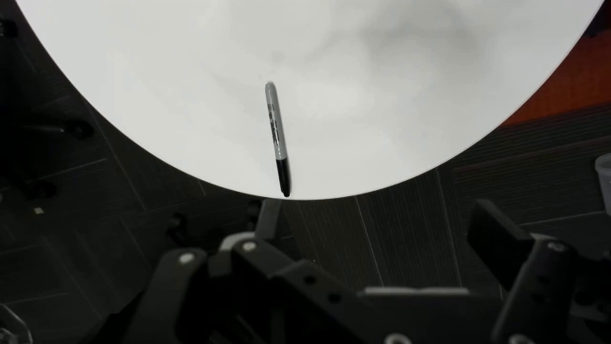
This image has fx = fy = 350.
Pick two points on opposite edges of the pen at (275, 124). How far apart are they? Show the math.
Real size ≈ 13.8 cm
Opposite edges: (269, 81), (287, 196)
Size in pixels = √((287 − 269)² + (196 − 81)²) = 116 px
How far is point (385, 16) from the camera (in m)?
0.34
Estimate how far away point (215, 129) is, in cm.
41.2
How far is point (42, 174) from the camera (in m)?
1.44
